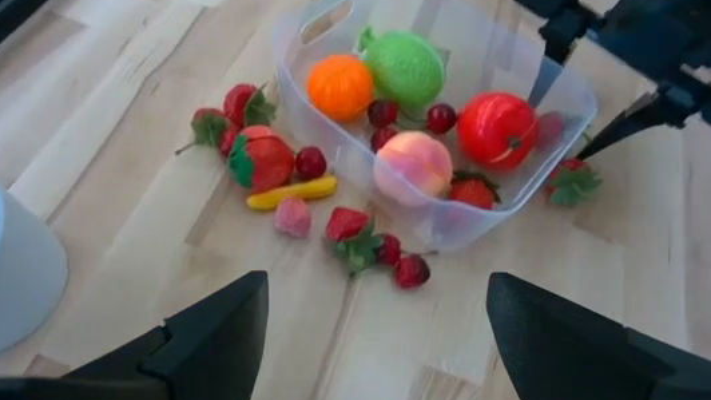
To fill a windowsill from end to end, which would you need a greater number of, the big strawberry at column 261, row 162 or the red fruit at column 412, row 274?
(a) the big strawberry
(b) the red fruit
(b) the red fruit
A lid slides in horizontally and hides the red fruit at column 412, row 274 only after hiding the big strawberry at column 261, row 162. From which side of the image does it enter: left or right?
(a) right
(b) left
(b) left
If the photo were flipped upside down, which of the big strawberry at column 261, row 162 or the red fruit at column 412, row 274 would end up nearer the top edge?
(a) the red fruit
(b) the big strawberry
(a) the red fruit
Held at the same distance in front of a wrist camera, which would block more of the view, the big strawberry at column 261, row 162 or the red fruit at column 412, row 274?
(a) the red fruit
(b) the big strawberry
(b) the big strawberry
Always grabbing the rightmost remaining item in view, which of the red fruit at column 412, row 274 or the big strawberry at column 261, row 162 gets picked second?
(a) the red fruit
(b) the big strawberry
(b) the big strawberry
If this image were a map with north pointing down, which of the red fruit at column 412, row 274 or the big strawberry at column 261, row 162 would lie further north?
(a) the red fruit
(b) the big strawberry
(a) the red fruit
